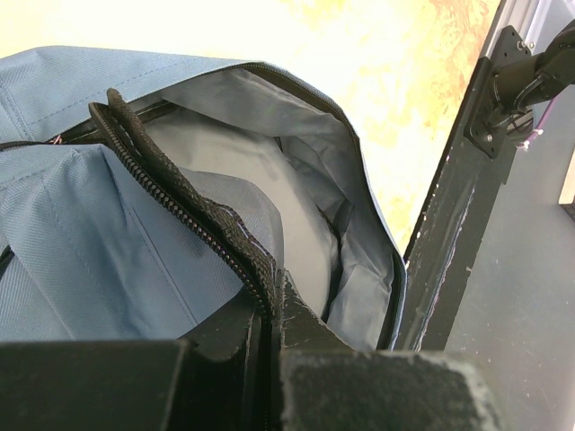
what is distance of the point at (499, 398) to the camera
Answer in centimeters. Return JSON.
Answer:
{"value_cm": 50.5}
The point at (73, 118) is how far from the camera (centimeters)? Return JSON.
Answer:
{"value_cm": 21.1}
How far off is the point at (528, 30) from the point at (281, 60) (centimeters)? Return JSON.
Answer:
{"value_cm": 46.1}
